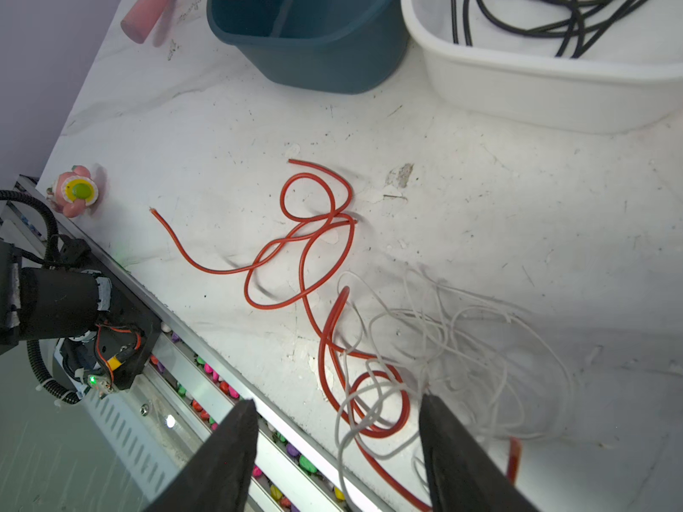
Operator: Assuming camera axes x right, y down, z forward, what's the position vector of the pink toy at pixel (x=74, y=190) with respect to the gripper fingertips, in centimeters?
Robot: (-29.4, -11.0, 23.1)
